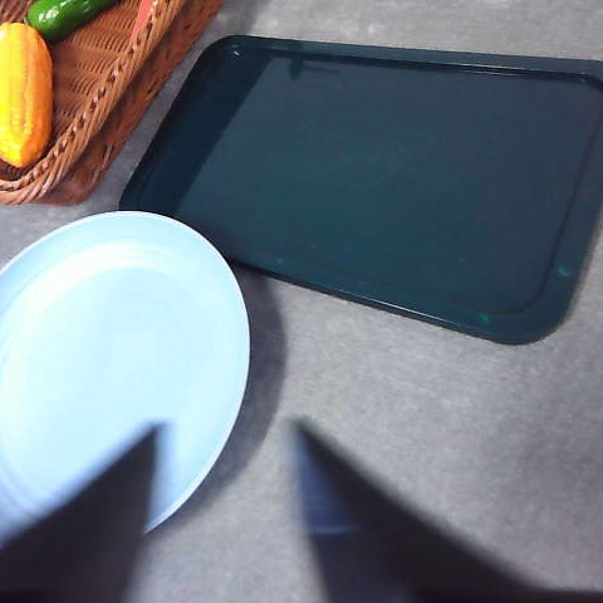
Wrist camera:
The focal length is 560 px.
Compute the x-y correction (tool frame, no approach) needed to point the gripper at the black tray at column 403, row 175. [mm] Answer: right: 99 millimeters / up: 23 millimeters
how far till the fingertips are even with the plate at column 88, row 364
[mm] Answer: about 205 millimeters
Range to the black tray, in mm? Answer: about 315 millimeters
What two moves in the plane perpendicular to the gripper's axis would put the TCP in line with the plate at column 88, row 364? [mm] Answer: left: 84 millimeters / down: 91 millimeters
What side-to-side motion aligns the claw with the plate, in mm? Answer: left: 84 millimeters
